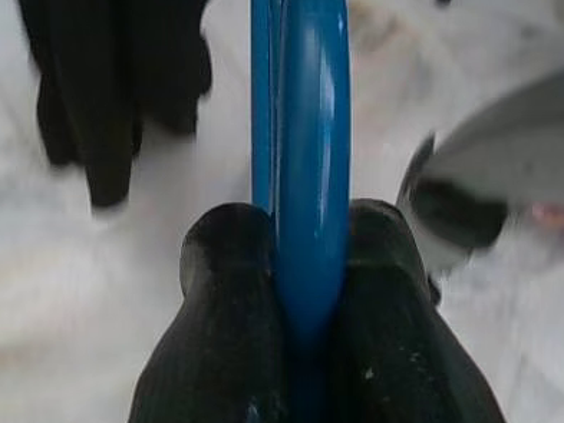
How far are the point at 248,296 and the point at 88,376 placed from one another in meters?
0.750

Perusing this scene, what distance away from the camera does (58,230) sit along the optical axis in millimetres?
770

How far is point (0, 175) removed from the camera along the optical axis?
30.35 inches

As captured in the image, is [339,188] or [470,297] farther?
[470,297]

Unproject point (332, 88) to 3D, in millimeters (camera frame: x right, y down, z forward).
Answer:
(6, -15, 73)

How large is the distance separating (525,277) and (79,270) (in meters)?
0.636

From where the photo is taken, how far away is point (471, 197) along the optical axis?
0.441 metres

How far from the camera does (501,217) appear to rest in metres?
0.437

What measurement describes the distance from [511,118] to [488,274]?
53.0 centimetres

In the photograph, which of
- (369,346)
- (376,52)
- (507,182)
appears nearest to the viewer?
(369,346)

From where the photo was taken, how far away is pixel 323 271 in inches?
2.74

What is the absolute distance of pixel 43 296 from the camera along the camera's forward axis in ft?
2.466

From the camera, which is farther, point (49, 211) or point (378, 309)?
point (49, 211)

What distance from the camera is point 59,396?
734 millimetres

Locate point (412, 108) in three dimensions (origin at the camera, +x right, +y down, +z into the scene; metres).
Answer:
(0.198, -0.159, 0.900)

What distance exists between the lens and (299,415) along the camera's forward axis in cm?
6.7

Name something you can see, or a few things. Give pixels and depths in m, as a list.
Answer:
- blue bar (309, 157): 0.073 m

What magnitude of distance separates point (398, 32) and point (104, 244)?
1.812ft
